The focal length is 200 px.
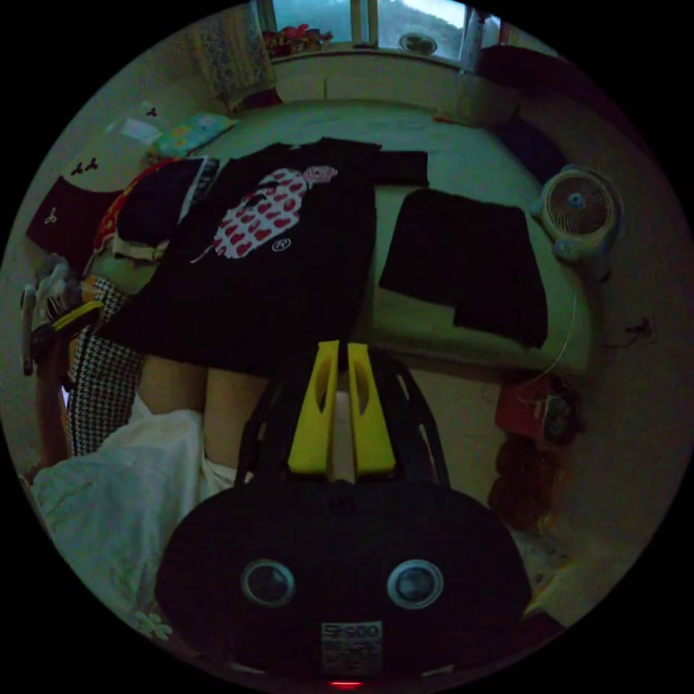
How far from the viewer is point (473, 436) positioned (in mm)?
845

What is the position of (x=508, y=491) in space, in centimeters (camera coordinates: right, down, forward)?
(78.3, 68.0, 66.1)

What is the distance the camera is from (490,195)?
45.5 cm

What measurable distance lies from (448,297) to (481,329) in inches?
4.09

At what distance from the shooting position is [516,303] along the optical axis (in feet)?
1.194

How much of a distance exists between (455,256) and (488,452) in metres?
0.965

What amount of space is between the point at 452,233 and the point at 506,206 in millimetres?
282

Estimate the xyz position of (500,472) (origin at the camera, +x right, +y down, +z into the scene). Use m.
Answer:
(0.796, 0.626, 0.772)

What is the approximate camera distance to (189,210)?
1.635 ft

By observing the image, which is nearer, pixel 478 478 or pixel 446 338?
pixel 446 338

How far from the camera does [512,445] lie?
76.5 centimetres

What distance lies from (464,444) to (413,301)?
0.826 m

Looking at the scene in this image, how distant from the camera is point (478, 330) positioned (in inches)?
15.68

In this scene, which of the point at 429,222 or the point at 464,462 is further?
the point at 464,462

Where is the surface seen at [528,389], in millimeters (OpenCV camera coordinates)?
(720, 146, 612)

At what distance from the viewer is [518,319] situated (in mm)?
363

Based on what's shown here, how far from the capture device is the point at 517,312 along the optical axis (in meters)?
0.363

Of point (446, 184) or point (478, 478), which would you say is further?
point (478, 478)

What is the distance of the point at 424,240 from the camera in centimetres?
41.8

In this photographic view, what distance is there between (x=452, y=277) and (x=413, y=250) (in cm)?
10.8

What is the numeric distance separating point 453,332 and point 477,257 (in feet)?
0.650
